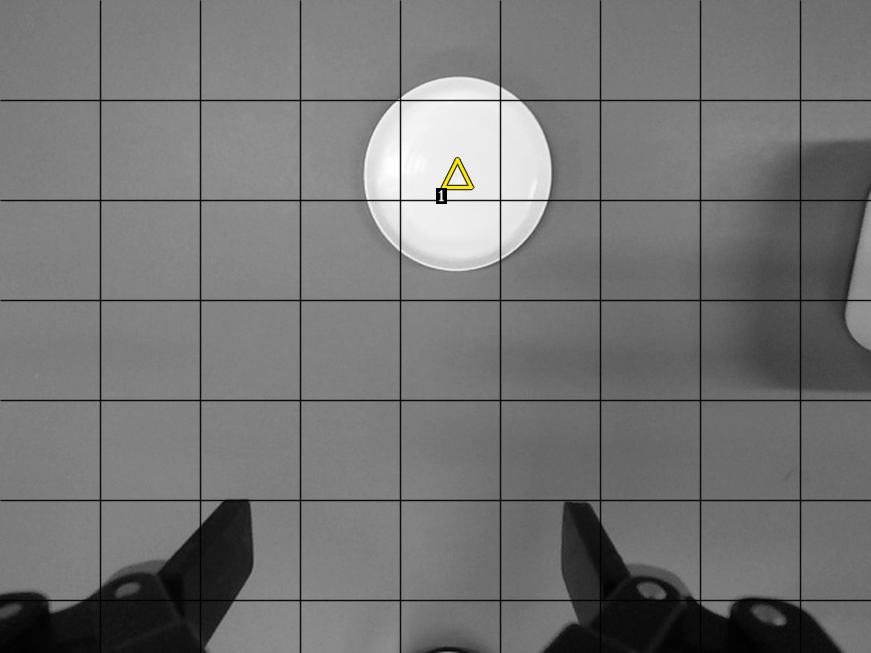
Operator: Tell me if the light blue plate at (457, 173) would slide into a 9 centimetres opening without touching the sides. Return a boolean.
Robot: False
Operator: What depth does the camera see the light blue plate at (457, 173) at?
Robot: 53.5 centimetres
